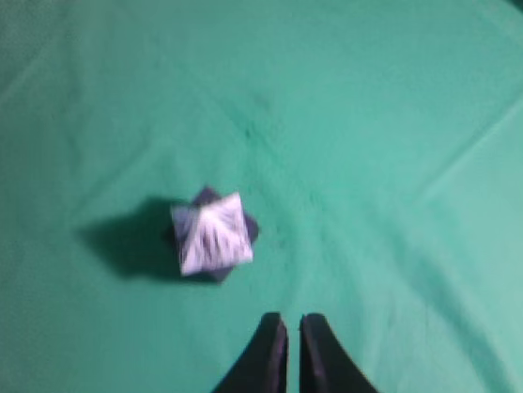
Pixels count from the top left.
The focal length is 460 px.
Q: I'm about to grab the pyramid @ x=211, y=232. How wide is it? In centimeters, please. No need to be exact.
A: 6
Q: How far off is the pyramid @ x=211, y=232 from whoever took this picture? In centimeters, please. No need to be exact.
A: 37
